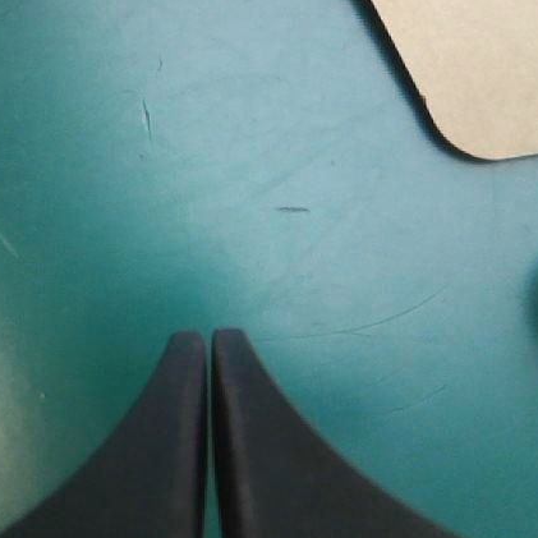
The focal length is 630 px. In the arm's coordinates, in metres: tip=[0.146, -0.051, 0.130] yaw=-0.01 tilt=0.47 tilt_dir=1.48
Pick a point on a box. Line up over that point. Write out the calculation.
Box: at (490, 38)
Spot straight below the gripper: (200, 343)
Offset right in the image ≈ 0.088 m
Offset up in the image ≈ 0.088 m
Image right, in the arm's axes = (cos(yaw), sin(yaw)) = (cos(-0.01), sin(-0.01)) = (1.000, -0.010)
Image up, in the arm's axes = (-sin(yaw), cos(yaw)) = (0.010, 1.000)
Move = offset right * image right + offset up * image up = 0.088 * (1.000, -0.010) + 0.088 * (0.010, 1.000) = (0.089, 0.087) m
Goal = tip + move = (0.146, -0.051) + (0.089, 0.087) = (0.235, 0.036) m
Length of the move = sqrt(0.089^2 + 0.087^2) = 0.124 m
Already lined up (within 0.02 m)? 0.124 >= 0.02, so no
